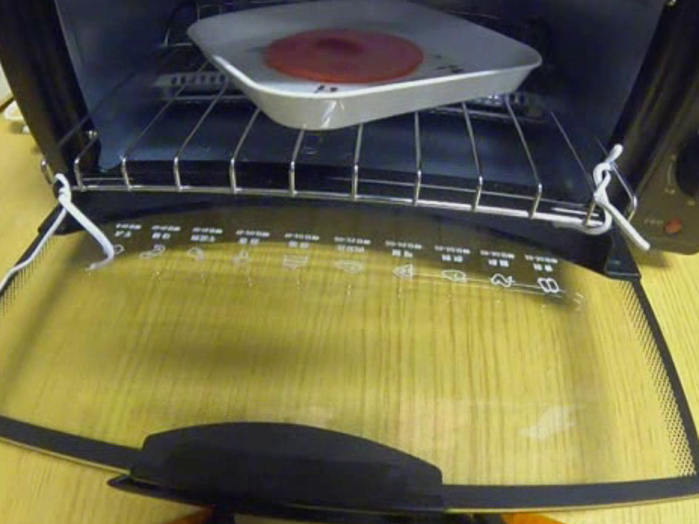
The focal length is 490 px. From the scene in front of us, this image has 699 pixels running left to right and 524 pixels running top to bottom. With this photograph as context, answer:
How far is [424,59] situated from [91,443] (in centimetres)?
22.9

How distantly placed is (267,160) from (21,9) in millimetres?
129

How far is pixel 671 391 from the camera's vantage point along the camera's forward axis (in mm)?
176

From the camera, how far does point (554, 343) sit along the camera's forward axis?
19.6 cm

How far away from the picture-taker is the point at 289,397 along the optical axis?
0.173 metres

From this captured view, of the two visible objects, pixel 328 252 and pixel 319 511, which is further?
pixel 328 252

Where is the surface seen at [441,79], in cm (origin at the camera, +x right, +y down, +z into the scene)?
(3.8, -9.0, 19.6)

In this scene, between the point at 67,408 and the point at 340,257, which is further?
the point at 340,257

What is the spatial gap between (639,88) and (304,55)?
14.2 centimetres

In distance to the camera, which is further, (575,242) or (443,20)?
(443,20)

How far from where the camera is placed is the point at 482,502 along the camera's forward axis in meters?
0.141

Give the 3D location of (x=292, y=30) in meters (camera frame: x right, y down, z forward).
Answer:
(-0.029, -0.137, 0.228)

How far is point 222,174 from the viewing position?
19.7 cm

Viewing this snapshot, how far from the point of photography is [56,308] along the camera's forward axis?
201mm

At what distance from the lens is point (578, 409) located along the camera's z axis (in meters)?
0.171

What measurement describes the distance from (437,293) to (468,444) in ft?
0.258

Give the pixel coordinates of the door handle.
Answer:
[284,464]

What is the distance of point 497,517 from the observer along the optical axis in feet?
0.407
